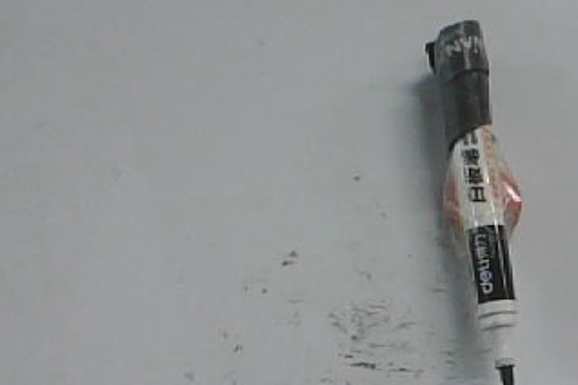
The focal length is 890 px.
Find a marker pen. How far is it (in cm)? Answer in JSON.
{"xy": [482, 191], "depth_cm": 32.4}
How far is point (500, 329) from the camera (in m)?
0.317
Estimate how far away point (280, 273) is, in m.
0.344
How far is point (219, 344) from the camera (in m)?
0.339
